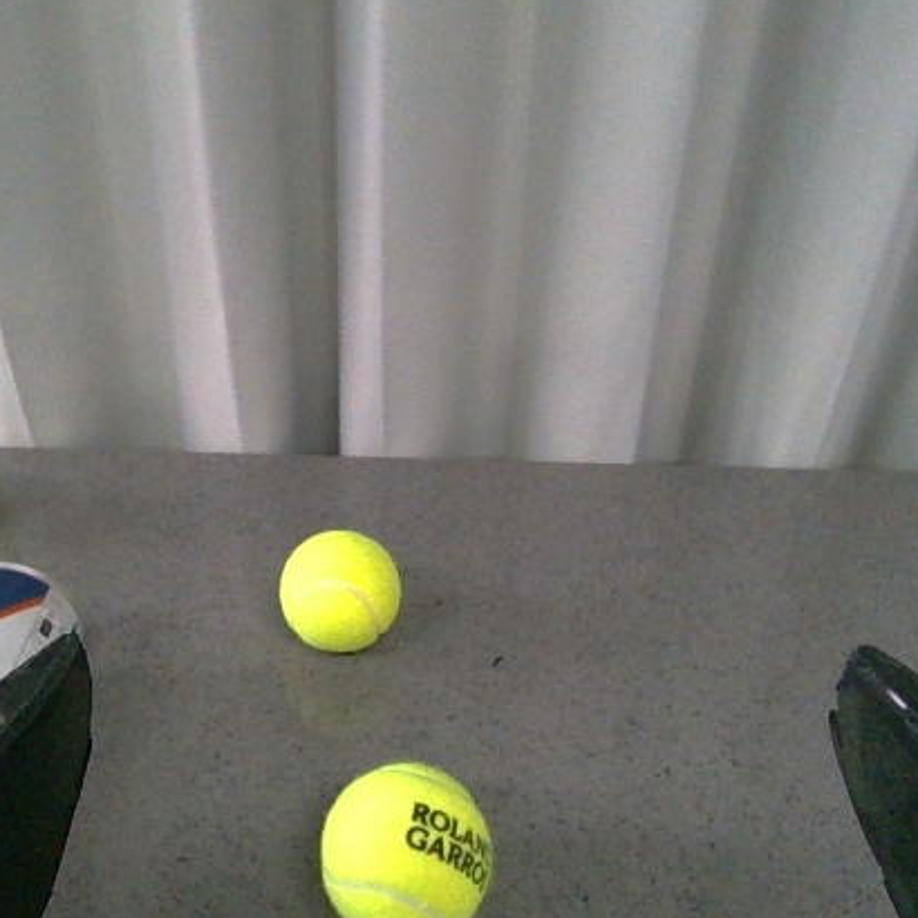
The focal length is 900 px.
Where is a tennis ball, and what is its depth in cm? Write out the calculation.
Position in the image: (406, 847)
Opposite edges: (328, 894), (482, 817)
Apparent size = √((482 − 328)² + (894 − 817)²) = 172 px
Actual size ≈ 6.6 cm
Depth = focal length × actual size ÷ apparent size = 900 × 6.6 ÷ 172 = 34.5 cm
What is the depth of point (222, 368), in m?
0.671
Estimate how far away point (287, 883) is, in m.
0.381
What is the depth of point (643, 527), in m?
0.626
